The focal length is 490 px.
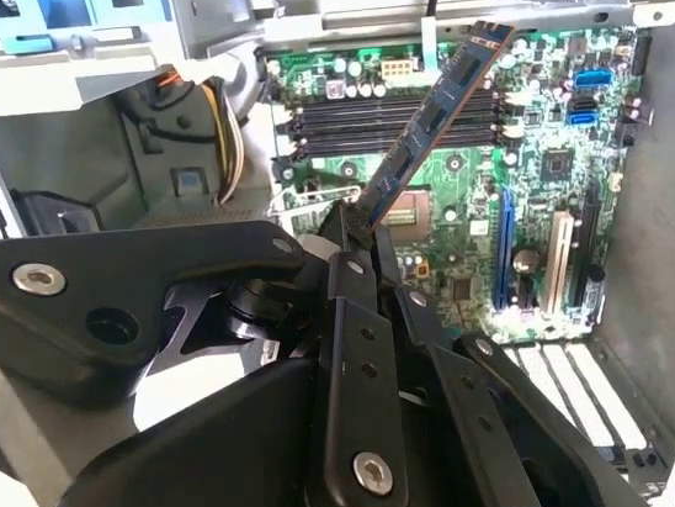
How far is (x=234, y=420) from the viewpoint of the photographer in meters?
0.07

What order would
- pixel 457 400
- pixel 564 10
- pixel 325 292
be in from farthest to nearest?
pixel 564 10
pixel 325 292
pixel 457 400

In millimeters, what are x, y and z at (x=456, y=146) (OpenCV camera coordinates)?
(81, -73, 332)

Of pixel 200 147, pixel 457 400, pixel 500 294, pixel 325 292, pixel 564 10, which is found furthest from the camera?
pixel 500 294

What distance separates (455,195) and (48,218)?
10.10 inches

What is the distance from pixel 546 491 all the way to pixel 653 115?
301 millimetres

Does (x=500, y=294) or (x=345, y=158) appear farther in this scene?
(x=500, y=294)

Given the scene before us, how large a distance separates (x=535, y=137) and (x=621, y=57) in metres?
0.07

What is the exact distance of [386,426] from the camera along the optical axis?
7.2cm

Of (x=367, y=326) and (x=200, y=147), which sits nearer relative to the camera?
(x=367, y=326)

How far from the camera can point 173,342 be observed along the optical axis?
9.0cm

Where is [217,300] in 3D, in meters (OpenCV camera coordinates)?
(-0.026, 0.010, 0.105)

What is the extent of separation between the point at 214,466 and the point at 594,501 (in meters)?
0.06

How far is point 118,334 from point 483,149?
31.2 centimetres

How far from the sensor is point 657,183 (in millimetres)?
309

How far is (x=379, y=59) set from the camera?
0.31m

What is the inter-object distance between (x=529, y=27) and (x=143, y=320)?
31.9 centimetres

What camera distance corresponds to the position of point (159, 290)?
0.263ft

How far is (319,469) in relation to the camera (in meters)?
0.06

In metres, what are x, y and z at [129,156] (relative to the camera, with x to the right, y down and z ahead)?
(-0.152, -0.071, 0.357)

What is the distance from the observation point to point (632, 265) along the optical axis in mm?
346

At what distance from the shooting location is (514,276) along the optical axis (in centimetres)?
38.3
